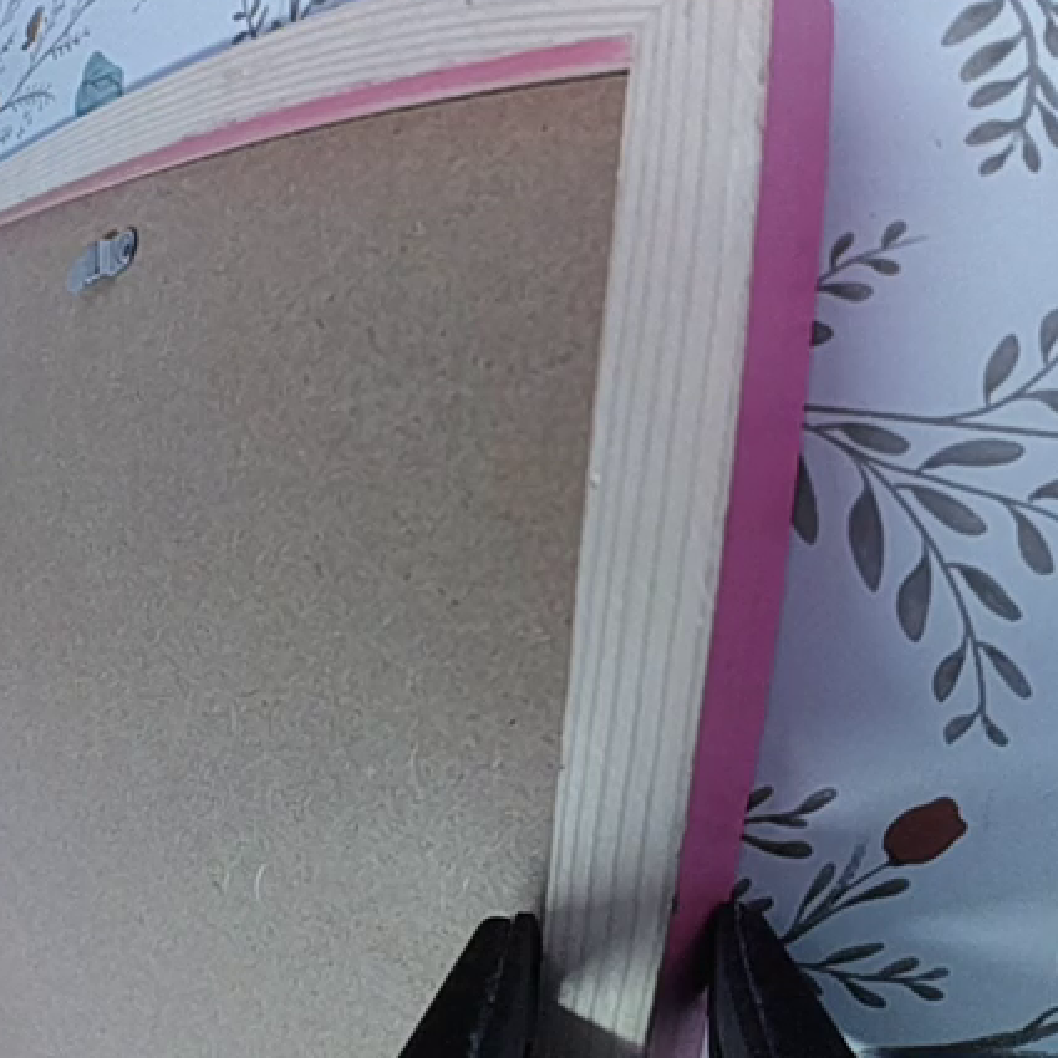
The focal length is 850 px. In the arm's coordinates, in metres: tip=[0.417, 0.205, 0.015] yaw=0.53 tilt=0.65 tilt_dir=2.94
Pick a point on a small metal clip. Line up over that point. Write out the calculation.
Small metal clip: pixel (110, 257)
Where the gripper would land: (620, 949)
Gap right in the image ≈ -0.112 m
Gap up in the image ≈ 0.106 m
Image right, in the arm's axes = (cos(yaw), sin(yaw)) = (cos(0.53), sin(0.53)) = (0.863, 0.506)
Image up, in the arm's axes = (-sin(yaw), cos(yaw)) = (-0.506, 0.863)
Move = gap right × image right + gap up × image up = -0.112 × (0.863, 0.506) + 0.106 × (-0.506, 0.863) = (-0.150, 0.035) m
New position = tip + move = (0.417, 0.205) + (-0.150, 0.035) = (0.267, 0.240) m
Length of the move = √((-0.150)² + 0.035²) = 0.154 m
Lined up before moving (within 0.02 m)? 0.154 ≥ 0.02, so no
